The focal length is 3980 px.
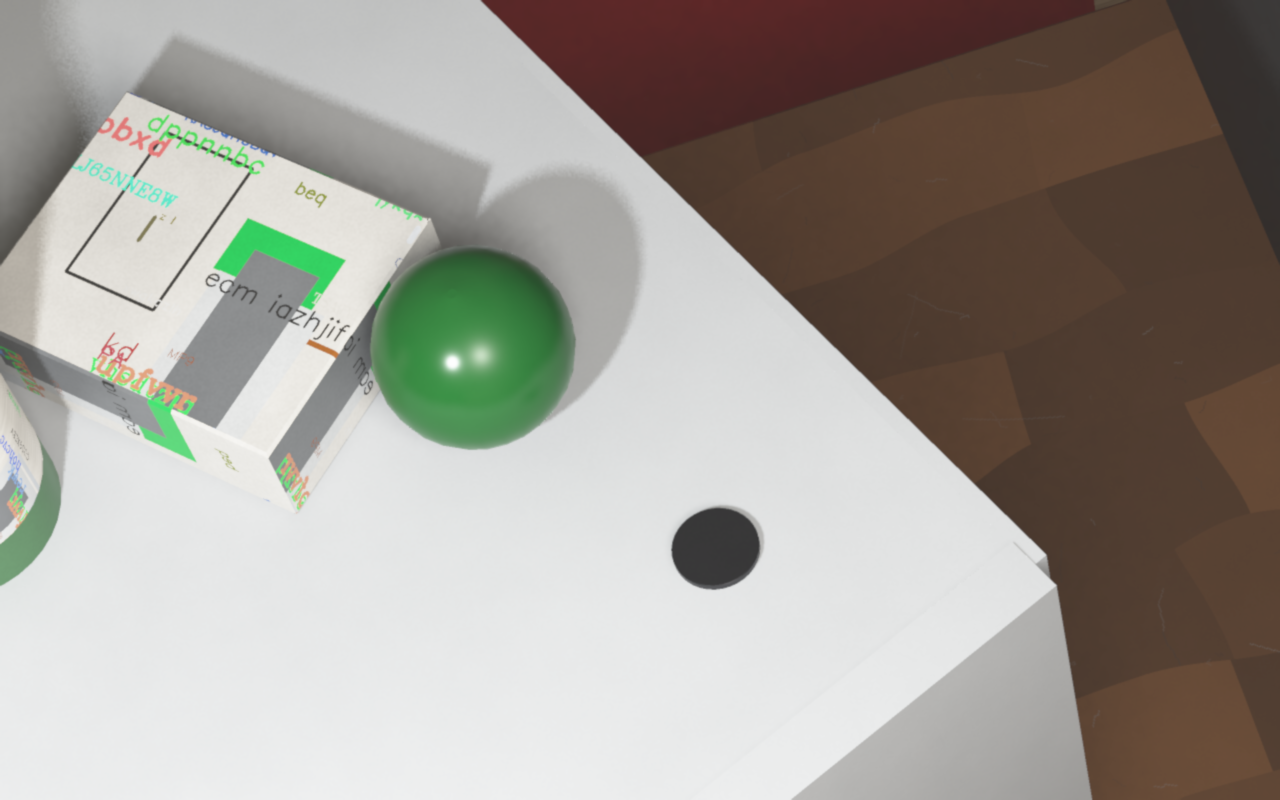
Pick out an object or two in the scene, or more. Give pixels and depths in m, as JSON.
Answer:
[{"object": "box", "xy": [206, 298], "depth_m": 0.917}]

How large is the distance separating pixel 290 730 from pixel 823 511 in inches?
5.08

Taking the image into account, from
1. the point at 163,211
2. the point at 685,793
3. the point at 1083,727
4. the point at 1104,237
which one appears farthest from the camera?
the point at 1104,237

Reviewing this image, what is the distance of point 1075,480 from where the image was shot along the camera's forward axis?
4.091 ft

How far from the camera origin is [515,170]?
0.955 metres

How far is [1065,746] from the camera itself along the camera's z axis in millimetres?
938

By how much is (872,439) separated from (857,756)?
7.7cm

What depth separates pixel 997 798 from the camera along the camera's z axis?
93.3 cm

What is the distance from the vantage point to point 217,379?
0.905m

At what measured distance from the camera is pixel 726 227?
1316 millimetres

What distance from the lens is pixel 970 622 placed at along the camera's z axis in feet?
2.866

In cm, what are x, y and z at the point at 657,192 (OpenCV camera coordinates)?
(0.4, -4.9, 94.5)

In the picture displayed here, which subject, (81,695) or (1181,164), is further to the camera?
(1181,164)

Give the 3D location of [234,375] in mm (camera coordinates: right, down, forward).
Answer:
(-92, -6, 905)

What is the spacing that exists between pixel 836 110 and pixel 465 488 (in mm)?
448

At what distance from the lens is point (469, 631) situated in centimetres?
89.4

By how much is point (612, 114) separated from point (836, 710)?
0.789 metres

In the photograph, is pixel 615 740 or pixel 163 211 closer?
pixel 615 740
